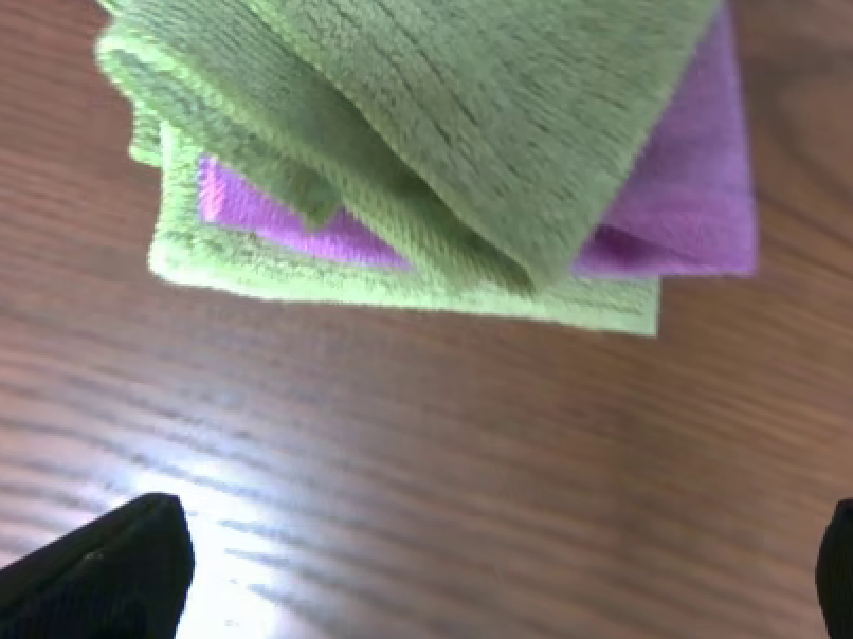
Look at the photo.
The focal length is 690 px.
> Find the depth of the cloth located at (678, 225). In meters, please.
0.196 metres.
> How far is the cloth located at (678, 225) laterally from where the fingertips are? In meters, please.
0.052 metres right.
